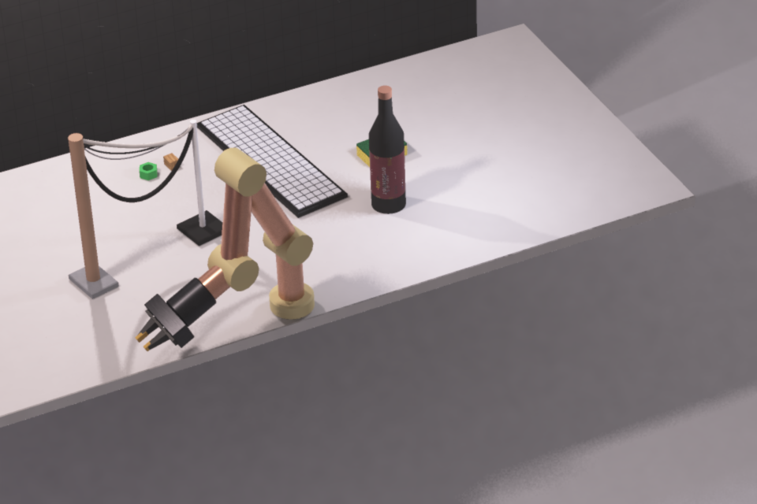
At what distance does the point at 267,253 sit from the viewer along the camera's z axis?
5.355 meters

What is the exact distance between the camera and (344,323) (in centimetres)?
616.5

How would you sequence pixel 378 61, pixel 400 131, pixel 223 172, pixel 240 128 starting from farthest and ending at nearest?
pixel 378 61 → pixel 240 128 → pixel 400 131 → pixel 223 172

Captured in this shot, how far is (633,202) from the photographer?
546.1 cm

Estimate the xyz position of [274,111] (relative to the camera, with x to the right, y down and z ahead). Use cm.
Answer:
(-23.9, -32.5, 578.5)

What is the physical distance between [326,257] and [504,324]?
3.026ft

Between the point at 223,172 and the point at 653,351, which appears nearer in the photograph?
the point at 223,172

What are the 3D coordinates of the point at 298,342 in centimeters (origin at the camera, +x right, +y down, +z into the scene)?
(-19.5, 22.0, 611.3)

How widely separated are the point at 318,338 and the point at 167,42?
0.809 metres

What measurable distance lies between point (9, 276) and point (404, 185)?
0.871 meters

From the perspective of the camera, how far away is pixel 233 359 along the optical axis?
19.908ft

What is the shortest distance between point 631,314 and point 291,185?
1.076 meters

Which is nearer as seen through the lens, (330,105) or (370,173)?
(370,173)

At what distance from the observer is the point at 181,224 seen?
17.797 feet

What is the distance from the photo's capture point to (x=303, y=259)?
510.4 cm

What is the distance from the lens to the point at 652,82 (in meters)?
6.970

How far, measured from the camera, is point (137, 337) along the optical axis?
496.1 cm
